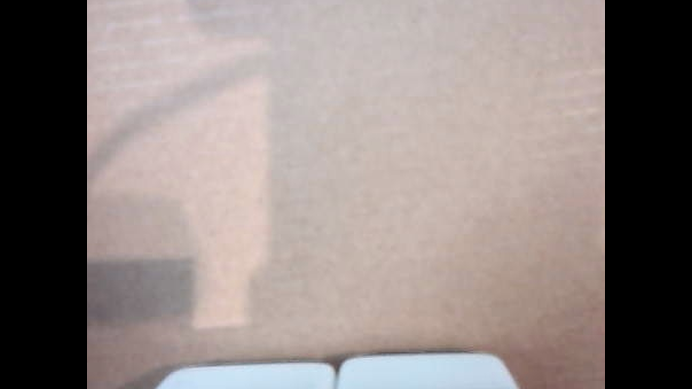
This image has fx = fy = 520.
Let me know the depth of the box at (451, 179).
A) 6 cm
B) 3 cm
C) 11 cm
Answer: C
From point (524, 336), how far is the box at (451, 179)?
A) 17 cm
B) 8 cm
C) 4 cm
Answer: C
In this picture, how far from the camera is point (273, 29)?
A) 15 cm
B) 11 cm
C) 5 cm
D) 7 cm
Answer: B
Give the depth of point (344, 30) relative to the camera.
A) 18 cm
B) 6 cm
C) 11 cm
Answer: C
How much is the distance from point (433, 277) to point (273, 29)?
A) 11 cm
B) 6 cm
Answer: B
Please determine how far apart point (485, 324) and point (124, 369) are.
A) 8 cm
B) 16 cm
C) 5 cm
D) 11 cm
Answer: A
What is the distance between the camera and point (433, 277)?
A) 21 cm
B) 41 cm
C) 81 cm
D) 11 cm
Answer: D
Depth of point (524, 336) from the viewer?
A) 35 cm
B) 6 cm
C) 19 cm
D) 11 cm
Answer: D
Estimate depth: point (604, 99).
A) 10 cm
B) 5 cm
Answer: A
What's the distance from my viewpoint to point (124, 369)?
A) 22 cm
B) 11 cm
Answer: B
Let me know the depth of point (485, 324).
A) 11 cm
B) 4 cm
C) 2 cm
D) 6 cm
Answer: A
